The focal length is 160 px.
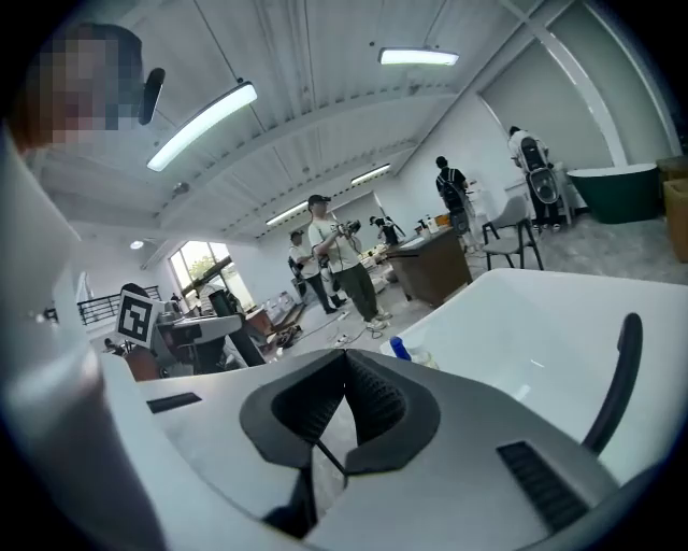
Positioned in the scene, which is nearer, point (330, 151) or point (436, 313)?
point (436, 313)

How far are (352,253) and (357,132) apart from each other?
8.259 ft

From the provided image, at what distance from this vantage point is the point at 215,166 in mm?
1602

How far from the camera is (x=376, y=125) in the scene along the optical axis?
8.071ft

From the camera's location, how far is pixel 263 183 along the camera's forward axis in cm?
276.3

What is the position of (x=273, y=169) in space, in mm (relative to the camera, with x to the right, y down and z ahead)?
(-1260, -1826, 2506)

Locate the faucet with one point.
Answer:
(618, 377)

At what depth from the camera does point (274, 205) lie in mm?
3622

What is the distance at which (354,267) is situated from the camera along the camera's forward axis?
5.841 feet

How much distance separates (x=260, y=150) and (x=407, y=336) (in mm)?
2482

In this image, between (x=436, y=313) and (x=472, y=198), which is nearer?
(x=436, y=313)

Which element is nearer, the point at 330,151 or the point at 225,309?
the point at 225,309

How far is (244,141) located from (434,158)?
4211 mm

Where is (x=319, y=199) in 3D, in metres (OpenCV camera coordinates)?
(-0.271, -0.803, 1.722)

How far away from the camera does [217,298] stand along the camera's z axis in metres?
0.215

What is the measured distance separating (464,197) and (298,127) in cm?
275.3

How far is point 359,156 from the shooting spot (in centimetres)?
348.2

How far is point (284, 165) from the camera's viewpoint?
2553 millimetres
